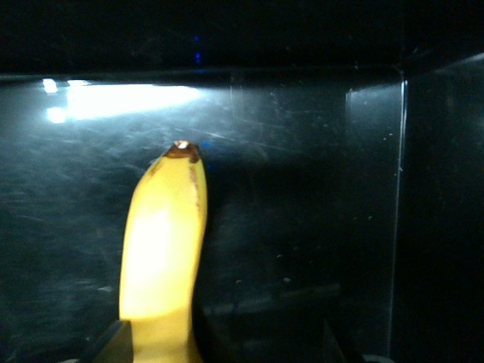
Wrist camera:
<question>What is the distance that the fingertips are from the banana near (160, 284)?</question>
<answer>Around 4.4 centimetres, I'd say.</answer>
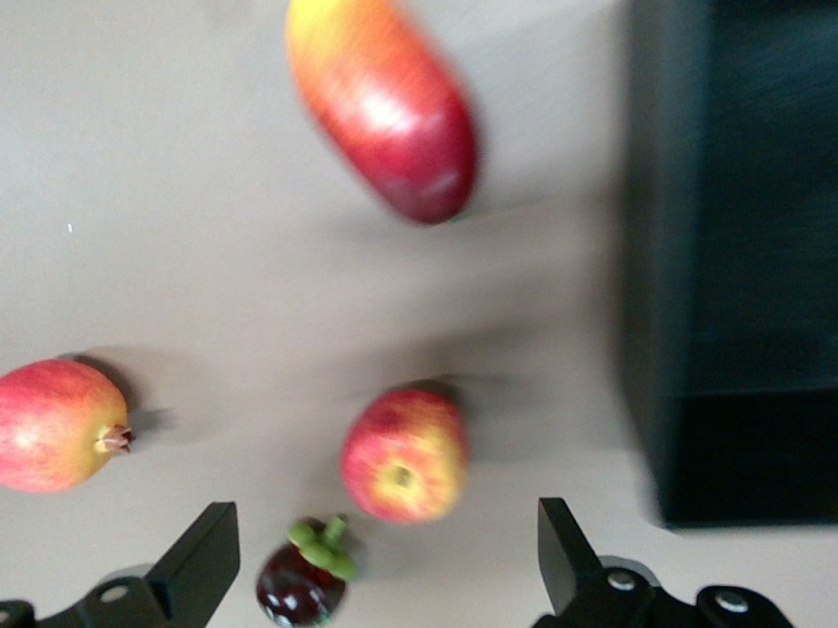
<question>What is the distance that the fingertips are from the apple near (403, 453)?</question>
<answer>Around 10.3 centimetres, I'd say.</answer>
